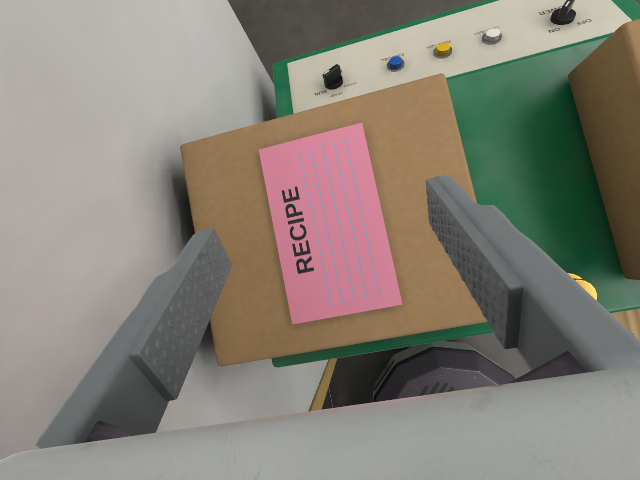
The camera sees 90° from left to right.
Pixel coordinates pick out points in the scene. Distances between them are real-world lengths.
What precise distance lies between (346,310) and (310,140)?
4.77 inches

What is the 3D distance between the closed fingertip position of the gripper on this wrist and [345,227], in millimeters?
76

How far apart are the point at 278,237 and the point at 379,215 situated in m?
0.072

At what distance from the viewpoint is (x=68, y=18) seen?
19.3 centimetres

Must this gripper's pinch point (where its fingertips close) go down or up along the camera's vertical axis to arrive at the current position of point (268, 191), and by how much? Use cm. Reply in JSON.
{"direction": "up", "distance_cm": 2.7}

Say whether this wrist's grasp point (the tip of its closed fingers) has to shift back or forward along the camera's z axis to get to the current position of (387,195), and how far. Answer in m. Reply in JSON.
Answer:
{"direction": "forward", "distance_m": 0.073}

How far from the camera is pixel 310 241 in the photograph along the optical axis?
22.3cm

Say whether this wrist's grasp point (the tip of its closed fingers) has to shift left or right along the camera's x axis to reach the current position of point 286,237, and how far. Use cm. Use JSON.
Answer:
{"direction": "left", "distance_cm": 2.4}

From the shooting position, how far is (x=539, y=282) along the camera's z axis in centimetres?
7.1

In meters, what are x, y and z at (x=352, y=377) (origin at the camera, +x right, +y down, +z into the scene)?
(0.137, 0.578, 1.348)

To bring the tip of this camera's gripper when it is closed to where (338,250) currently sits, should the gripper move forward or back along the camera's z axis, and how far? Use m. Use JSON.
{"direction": "forward", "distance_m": 0.074}

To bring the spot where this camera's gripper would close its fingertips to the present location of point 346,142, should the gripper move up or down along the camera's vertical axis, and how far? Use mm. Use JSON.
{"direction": "up", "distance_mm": 60}

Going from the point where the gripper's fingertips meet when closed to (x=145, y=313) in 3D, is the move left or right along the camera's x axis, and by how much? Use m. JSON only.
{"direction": "left", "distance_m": 0.054}

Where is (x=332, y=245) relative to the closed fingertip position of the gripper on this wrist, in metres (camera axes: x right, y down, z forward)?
(0.008, 0.011, 0.075)

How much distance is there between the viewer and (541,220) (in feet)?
0.851

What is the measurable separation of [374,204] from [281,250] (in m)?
0.072

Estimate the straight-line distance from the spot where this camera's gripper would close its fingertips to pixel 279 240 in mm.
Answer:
86

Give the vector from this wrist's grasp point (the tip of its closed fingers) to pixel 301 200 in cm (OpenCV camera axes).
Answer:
(-1.4, -2.0, 8.0)

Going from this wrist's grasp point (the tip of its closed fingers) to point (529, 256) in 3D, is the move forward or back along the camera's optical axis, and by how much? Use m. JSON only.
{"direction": "back", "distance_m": 0.067}

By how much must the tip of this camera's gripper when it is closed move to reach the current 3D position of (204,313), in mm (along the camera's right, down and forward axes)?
(-44, 35, -25)
